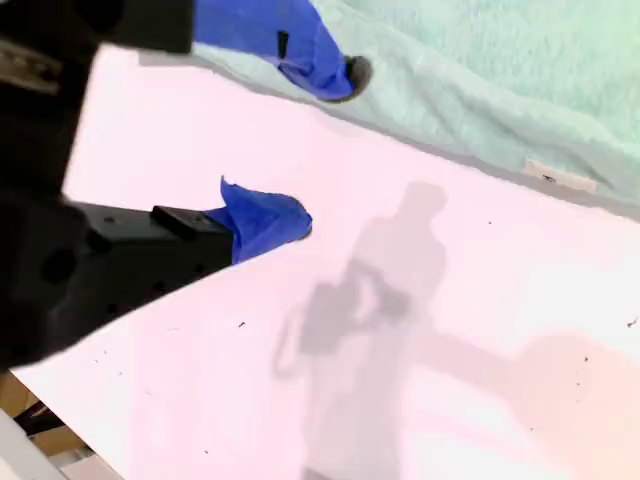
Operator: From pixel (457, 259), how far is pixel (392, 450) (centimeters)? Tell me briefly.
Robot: Straight line: 9.0 cm.
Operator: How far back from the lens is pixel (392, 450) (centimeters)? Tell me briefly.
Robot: I'd say 17.4 cm.
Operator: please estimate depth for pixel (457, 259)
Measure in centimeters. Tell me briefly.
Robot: Its depth is about 15.6 cm.
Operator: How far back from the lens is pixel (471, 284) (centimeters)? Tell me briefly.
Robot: Roughly 15.3 cm from the viewpoint.
